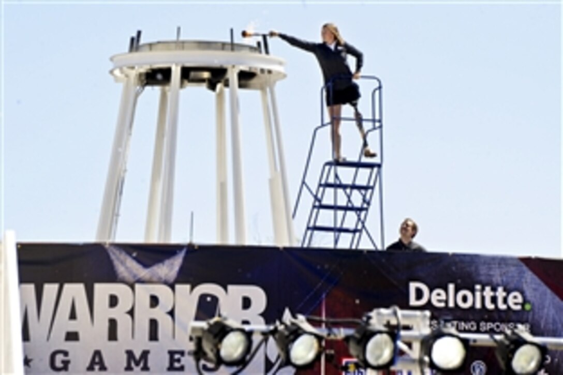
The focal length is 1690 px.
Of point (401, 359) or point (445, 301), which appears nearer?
point (401, 359)

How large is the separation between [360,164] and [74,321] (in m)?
5.66

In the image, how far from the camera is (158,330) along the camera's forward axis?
2009 centimetres

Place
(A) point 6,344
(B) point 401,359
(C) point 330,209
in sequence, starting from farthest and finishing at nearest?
1. (C) point 330,209
2. (A) point 6,344
3. (B) point 401,359

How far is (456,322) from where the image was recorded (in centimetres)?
2105

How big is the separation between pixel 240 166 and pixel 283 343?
11021mm

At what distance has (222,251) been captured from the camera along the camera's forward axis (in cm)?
2045

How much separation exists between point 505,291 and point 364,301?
1883 mm

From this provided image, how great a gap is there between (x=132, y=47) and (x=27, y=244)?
18.1ft

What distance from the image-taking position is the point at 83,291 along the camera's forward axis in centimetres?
2008

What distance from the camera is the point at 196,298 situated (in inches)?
797

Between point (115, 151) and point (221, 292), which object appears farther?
point (115, 151)

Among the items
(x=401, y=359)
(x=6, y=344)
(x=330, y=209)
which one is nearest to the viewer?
(x=401, y=359)

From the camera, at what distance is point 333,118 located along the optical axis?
77.3 ft

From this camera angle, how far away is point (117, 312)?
2005 cm

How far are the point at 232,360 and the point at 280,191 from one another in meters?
12.3

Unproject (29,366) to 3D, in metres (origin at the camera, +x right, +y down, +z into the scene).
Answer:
(-2.96, 2.10, 19.78)

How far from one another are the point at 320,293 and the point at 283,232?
4750 millimetres

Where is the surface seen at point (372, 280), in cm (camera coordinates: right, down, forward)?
(112, 115, 2091)

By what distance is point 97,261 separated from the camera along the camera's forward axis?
20.2m

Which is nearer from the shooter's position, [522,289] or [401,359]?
[401,359]

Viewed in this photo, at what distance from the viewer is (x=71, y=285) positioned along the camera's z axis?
790 inches

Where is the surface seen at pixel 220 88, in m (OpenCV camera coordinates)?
(-0.92, -1.49, 25.53)
